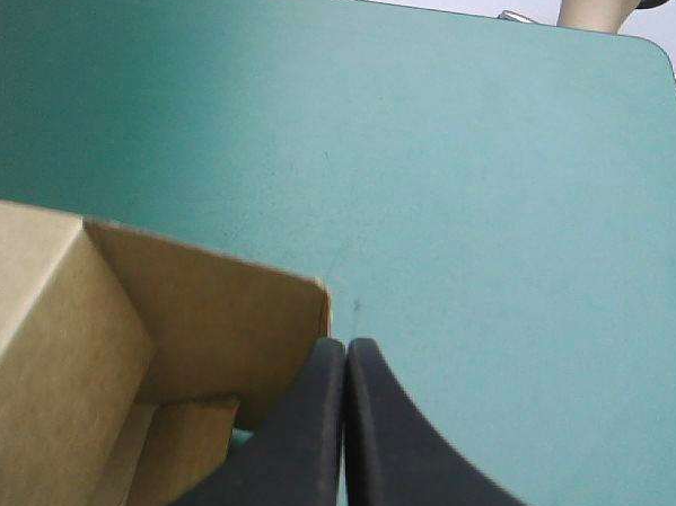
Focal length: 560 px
- Estimate the distance from the camera to pixel column 351, row 344.
- 4.5 in.
- Is the camera more than 41 in away from pixel column 490, row 45? True or false?
- False.
- Tell me the distance from the viewpoint to pixel column 227, row 142.
- 19.2 in.
- Estimate depth: pixel column 629, row 472.
- 15.3 in.
- Tell me how far into the scene pixel column 658, row 214 sits, measured from the camera.
- 19.5 in.
- Say the depth of pixel column 511, row 50.
- 22.9 in.
- What is the depth value of pixel column 630, row 112?
- 21.8 in.
